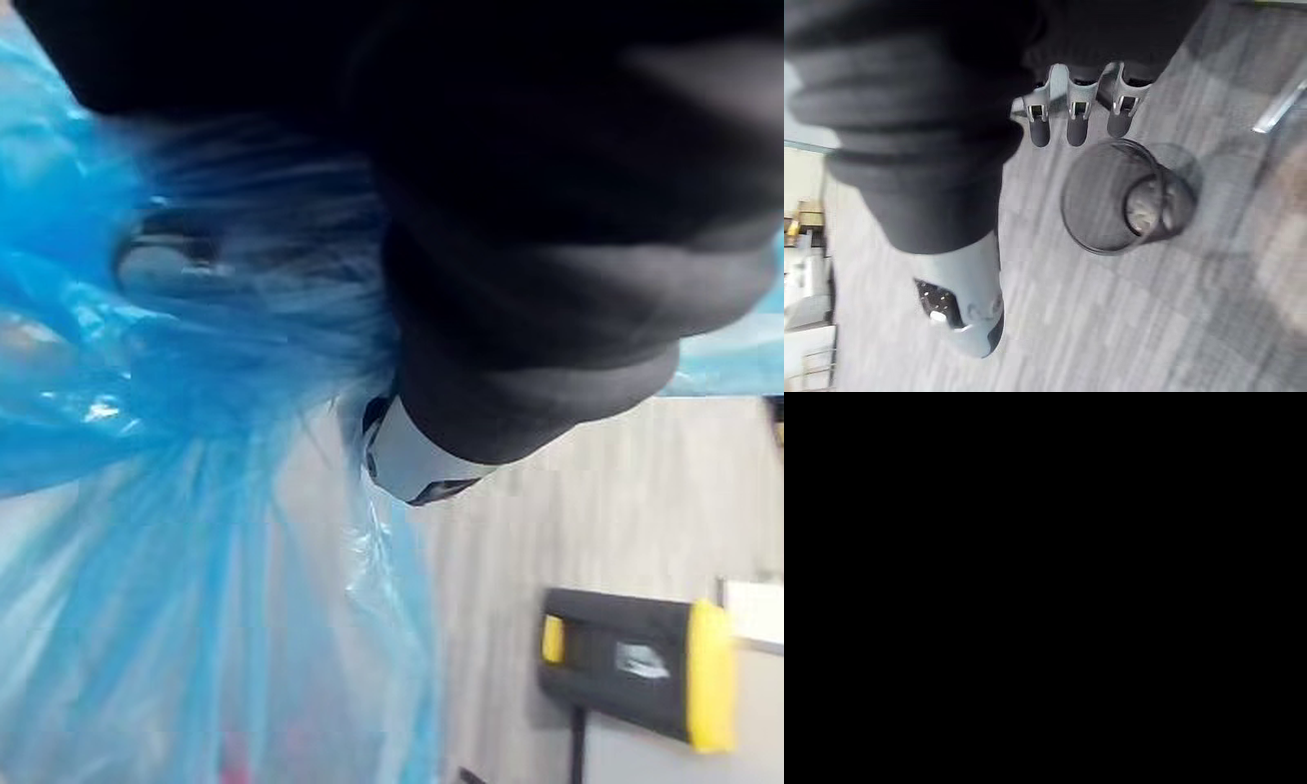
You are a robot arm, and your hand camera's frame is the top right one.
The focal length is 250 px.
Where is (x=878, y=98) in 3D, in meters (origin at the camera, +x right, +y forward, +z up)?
(-0.027, 0.042, 0.018)

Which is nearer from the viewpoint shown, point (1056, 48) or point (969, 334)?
point (1056, 48)

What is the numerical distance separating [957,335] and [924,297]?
25 millimetres

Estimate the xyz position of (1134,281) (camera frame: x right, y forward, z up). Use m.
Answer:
(0.269, 0.696, -0.222)

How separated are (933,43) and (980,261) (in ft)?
0.17

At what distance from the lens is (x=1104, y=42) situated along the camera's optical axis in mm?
60

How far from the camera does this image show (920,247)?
0.203 feet

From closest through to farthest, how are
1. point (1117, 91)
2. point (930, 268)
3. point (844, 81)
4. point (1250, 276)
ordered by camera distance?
point (844, 81) → point (930, 268) → point (1117, 91) → point (1250, 276)

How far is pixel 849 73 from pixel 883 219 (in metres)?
0.03

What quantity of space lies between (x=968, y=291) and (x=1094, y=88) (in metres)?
0.11

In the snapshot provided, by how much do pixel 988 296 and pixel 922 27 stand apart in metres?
0.07

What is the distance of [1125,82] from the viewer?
10.6 centimetres

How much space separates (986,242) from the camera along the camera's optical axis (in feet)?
0.22

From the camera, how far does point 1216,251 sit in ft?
1.89

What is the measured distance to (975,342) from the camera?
9.2 centimetres

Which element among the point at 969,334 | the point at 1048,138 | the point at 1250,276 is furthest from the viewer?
the point at 1250,276

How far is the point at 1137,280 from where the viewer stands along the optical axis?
0.69 metres

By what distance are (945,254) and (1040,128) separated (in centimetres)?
10.7

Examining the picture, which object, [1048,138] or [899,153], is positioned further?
[1048,138]

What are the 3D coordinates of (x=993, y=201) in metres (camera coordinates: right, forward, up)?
(-0.012, 0.066, 0.000)

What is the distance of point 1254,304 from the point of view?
0.53m

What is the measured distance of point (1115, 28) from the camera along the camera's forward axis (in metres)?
0.06

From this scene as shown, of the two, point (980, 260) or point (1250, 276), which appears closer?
point (980, 260)
